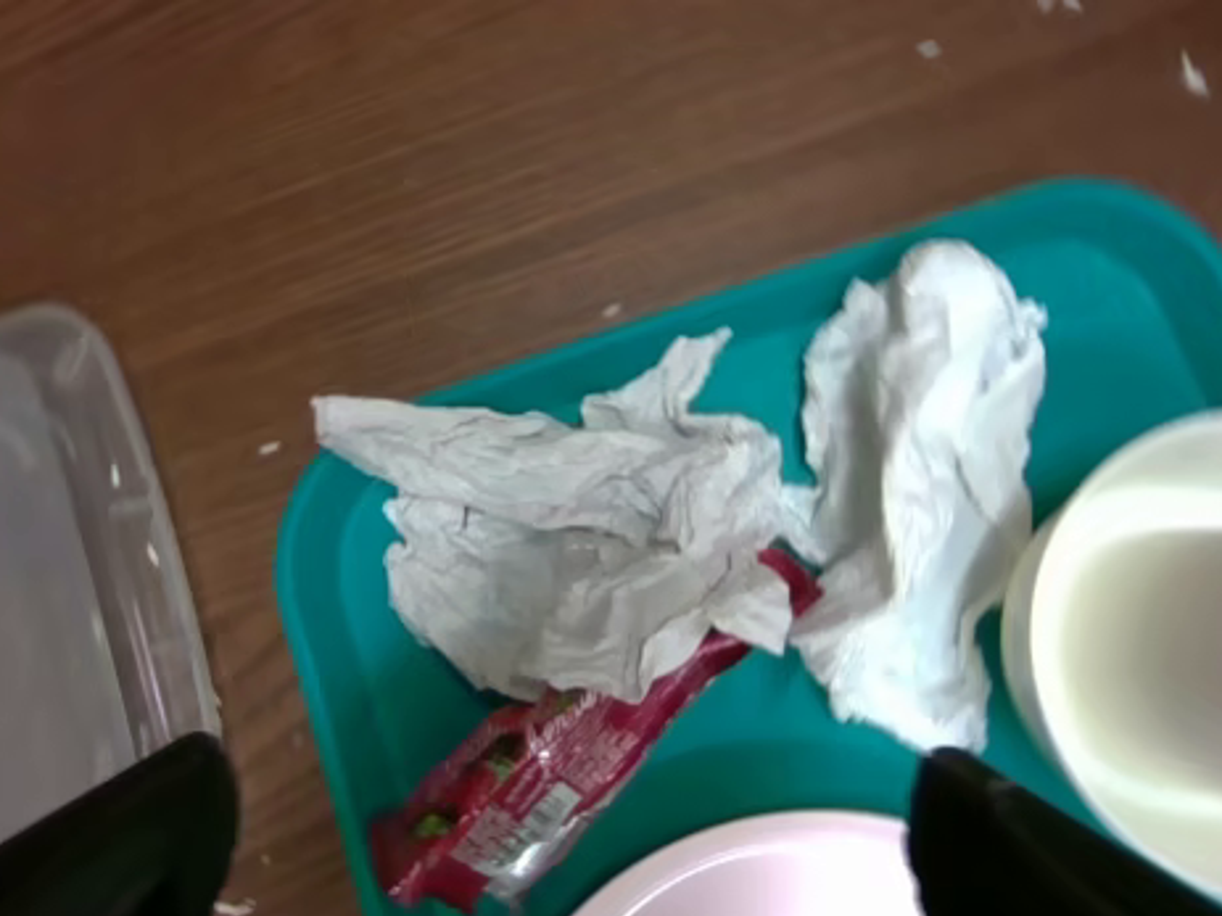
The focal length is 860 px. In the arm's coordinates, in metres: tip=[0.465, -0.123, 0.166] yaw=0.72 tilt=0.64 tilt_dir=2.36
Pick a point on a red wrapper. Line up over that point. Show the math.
Red wrapper: at (529, 780)
Going straight down, the gripper lands at: (593, 700)
Error right in the picture: about -0.017 m
Error up in the picture: about -0.021 m
Picture right, in the arm's axes = (cos(yaw), sin(yaw)) = (cos(0.72), sin(0.72)) = (0.752, 0.659)
Picture up, in the arm's axes = (-sin(yaw), cos(yaw)) = (-0.659, 0.752)
Move = error right * picture right + error up * picture up = -0.017 * (0.752, 0.659) + (-0.021) * (-0.659, 0.752) = (0.001, -0.027) m
Goal = tip + move = (0.465, -0.123) + (0.001, -0.027) = (0.466, -0.150) m
Distance to move = sqrt(0.001^2 + (-0.027)^2) = 0.027 m
Lined up before moving (within 0.02 m)? 0.027 >= 0.02, so no
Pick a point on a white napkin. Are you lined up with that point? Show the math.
White napkin: at (909, 523)
Going straight down, the gripper lands at: (593, 700)
Error right in the picture: about 0.083 m
Error up in the picture: about 0.046 m
Picture right, in the arm's axes = (cos(yaw), sin(yaw)) = (cos(0.72), sin(0.72)) = (0.752, 0.659)
Picture up, in the arm's axes = (-sin(yaw), cos(yaw)) = (-0.659, 0.752)
Move = error right * picture right + error up * picture up = 0.083 * (0.752, 0.659) + 0.046 * (-0.659, 0.752) = (0.032, 0.089) m
Goal = tip + move = (0.465, -0.123) + (0.032, 0.089) = (0.497, -0.034) m
Distance to move = sqrt(0.032^2 + 0.089^2) = 0.095 m
Lined up (within 0.02 m)? 0.095 >= 0.02, so no
